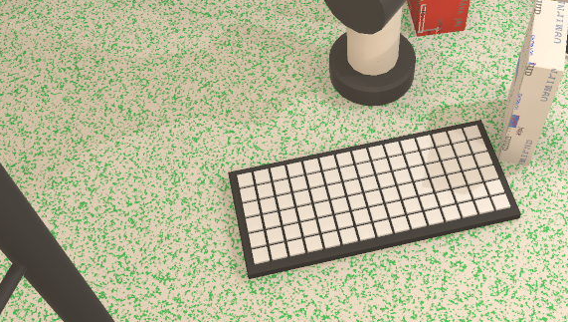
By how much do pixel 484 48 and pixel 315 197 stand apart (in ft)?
1.02

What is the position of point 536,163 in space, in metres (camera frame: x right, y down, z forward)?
(0.290, 0.003, 0.848)

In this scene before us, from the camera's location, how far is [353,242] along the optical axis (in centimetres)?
79.7

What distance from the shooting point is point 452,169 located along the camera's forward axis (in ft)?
2.73

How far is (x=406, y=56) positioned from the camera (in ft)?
2.96

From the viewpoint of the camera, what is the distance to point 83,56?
0.98 meters

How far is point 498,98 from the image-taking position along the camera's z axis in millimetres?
903

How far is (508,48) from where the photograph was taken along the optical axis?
3.096ft

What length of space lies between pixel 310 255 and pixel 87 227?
252 mm

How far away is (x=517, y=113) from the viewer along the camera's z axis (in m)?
0.78

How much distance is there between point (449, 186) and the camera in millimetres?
821

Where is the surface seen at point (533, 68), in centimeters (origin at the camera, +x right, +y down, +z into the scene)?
(24.1, -8.9, 71.4)

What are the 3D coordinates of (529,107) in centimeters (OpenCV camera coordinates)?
(25.3, -5.5, 76.3)

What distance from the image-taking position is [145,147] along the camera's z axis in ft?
2.96
